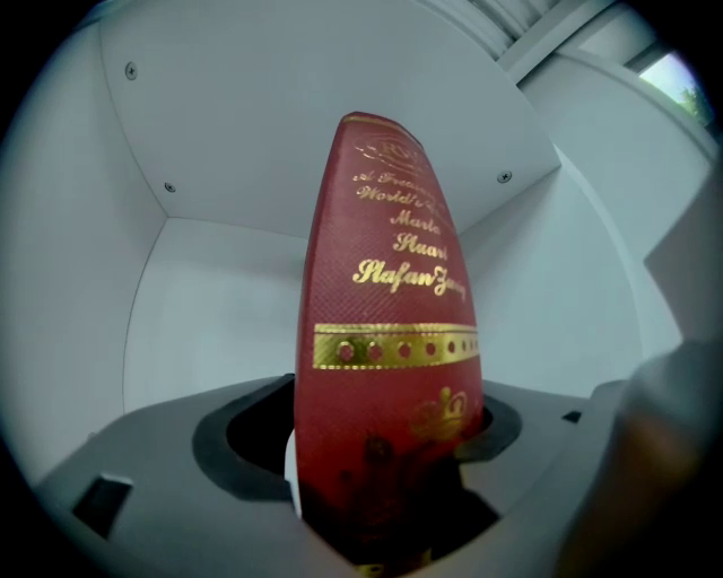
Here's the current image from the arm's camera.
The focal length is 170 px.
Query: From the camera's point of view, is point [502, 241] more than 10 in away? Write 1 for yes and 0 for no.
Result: 0
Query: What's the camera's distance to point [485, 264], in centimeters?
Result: 16.5 cm
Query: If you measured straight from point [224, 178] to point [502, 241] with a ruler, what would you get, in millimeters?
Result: 278 mm
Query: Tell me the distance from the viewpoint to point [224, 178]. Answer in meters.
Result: 0.112 m
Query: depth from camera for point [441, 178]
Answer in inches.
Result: 4.9 in
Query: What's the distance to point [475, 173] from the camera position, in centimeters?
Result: 11.4 cm
